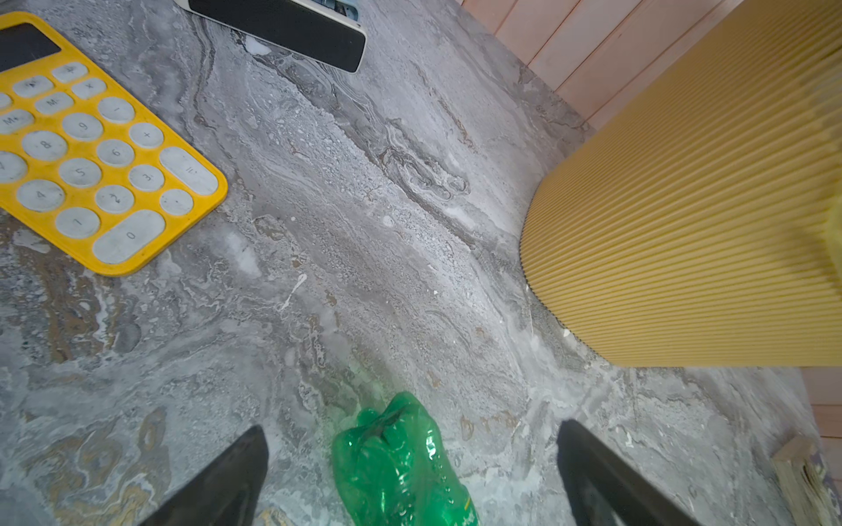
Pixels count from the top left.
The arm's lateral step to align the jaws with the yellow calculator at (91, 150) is eighteen centimetres to the left.
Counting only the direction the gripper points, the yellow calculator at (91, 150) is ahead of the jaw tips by twelve centimetres.
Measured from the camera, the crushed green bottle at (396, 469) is fifteen centimetres away.
